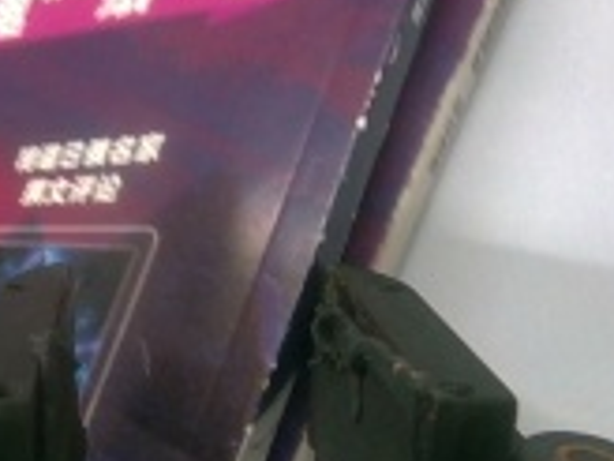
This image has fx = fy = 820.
Prompt: Tell me how far into the scene the spot at (499, 24) sits, measured from the camera. Give it in cm. Digits only.
Response: 12.9

Prompt: Find the depth of the spot at (245, 73). Give it in cm. Digits only.
Response: 12.7

Prompt: Along the optical axis, what's the offset from the spot at (177, 417) to the spot at (46, 61) (cm)? Digits only.
Response: 4.9

Prompt: What's the camera depth reading for the spot at (241, 20) (cm)? Digits only.
Response: 13.0

Prompt: Determine whether the spot at (16, 144) is located at a distance greater than 20 cm from the camera.
Response: No.

Prompt: Depth to the spot at (413, 399), please. Give it in cm. Digits only.
Response: 7.2

Prompt: Give the 3D distance separating the spot at (241, 20) and the spot at (46, 61). Give it in cm. Digits only.
Response: 3.7

